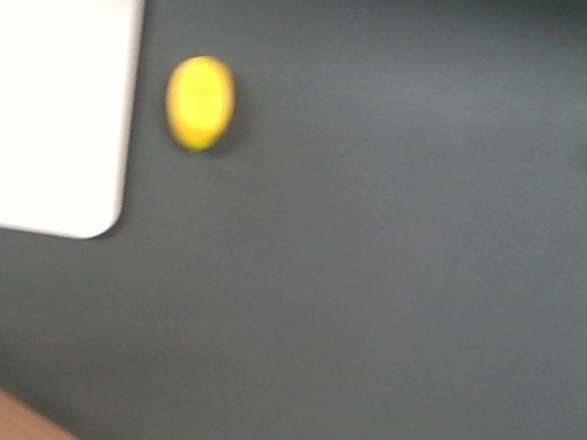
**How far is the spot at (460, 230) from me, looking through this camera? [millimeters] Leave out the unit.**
616

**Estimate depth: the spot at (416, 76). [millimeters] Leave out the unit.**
595

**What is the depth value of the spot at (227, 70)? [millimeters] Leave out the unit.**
583

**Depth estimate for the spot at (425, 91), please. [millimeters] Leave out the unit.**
597

